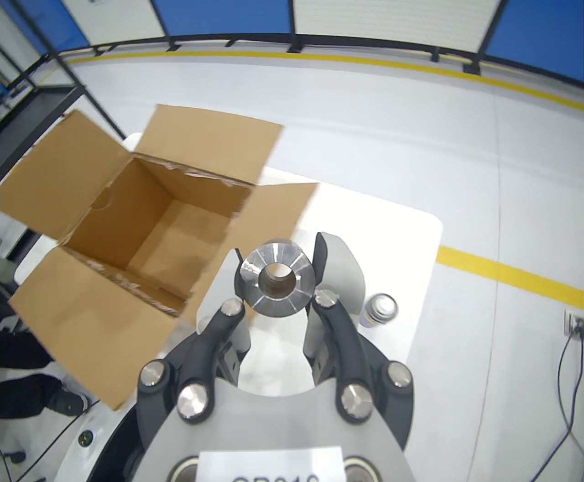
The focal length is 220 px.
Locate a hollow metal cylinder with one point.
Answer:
(278, 280)

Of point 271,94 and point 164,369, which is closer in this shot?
point 164,369

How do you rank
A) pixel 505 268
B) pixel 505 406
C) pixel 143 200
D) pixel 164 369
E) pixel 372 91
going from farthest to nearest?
pixel 372 91, pixel 505 268, pixel 505 406, pixel 143 200, pixel 164 369

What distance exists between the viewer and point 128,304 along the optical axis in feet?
0.957

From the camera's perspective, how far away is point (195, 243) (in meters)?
0.513

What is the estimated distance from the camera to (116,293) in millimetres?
301

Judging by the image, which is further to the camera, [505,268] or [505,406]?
[505,268]

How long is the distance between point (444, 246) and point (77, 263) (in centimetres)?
130.2

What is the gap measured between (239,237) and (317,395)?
280mm

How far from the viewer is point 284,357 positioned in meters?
0.394

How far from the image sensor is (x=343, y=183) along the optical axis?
1305 mm

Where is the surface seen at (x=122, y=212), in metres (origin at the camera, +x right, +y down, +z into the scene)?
(-0.367, -0.057, 0.467)

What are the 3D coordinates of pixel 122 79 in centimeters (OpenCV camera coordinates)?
(-178.2, -169.2, 215.3)

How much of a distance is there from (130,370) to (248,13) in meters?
2.761

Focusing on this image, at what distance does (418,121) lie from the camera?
4.791ft

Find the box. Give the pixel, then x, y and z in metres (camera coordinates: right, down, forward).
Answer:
[150, 227], at (-0.349, -0.029, 0.541)

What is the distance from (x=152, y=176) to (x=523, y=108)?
7.660 feet

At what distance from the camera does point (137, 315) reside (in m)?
0.284

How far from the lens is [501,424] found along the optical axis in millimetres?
726
